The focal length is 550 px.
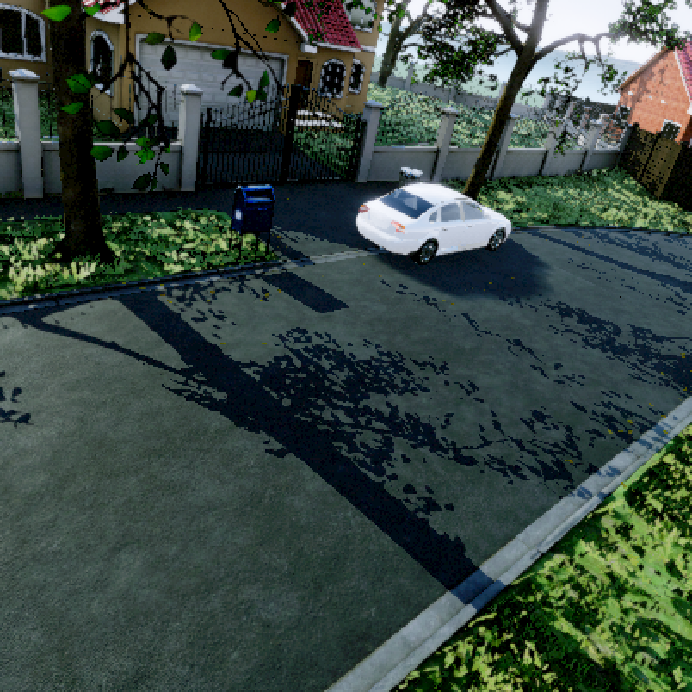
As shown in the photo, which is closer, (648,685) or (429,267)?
(648,685)

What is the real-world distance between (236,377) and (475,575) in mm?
3872

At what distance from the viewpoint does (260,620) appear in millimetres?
5006

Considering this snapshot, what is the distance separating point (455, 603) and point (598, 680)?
1281mm

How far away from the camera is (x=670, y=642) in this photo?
17.9 feet

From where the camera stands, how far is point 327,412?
745 centimetres

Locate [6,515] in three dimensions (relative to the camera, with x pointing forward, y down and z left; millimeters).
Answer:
(5381, 1527, 3128)

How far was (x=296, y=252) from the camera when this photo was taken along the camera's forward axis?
11.8 meters

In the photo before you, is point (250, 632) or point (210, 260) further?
point (210, 260)

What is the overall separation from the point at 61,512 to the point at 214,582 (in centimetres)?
165

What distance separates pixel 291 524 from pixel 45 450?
2.73 metres

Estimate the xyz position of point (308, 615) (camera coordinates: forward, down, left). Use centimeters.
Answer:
(513, 231, 31)

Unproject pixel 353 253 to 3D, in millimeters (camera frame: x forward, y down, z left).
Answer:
(12339, -2128, -186)

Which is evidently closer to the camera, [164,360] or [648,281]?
[164,360]

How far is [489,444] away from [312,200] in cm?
930

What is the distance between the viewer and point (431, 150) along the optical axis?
18504 millimetres

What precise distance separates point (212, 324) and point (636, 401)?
6985 millimetres

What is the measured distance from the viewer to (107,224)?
10784 mm

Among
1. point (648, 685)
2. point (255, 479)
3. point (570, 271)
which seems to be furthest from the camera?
point (570, 271)

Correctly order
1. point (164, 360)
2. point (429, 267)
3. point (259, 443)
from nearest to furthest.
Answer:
point (259, 443)
point (164, 360)
point (429, 267)

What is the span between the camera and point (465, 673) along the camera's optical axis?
16.2 feet

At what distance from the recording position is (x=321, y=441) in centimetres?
696

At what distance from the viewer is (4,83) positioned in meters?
18.3
